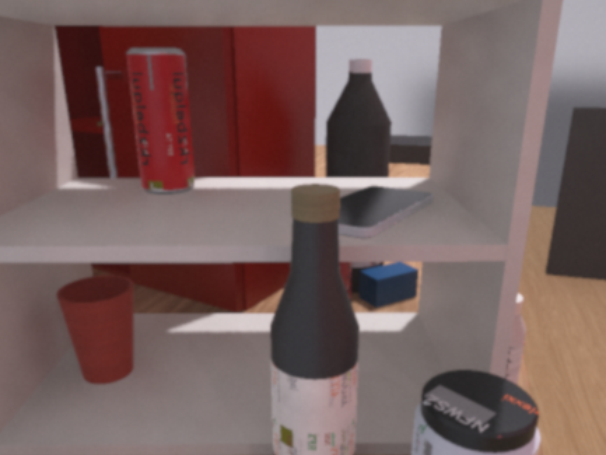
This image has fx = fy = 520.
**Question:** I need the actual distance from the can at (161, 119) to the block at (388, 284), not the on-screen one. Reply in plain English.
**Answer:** Taking depth into account, the can at (161, 119) and the block at (388, 284) are 360 mm apart.

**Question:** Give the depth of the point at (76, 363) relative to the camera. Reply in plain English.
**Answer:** From the viewpoint of this photo, the point at (76, 363) is 534 mm away.

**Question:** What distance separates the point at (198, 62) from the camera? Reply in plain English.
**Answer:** Measured from the camera, the point at (198, 62) is 601 mm away.

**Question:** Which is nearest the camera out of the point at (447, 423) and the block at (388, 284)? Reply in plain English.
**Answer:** Between the point at (447, 423) and the block at (388, 284), the one more in the foreground is the point at (447, 423).

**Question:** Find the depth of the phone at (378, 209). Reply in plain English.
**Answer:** Looking through the camera, the phone at (378, 209) is about 429 mm away.

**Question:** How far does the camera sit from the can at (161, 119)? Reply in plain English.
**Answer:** The image puts the can at (161, 119) at a depth of 494 mm.

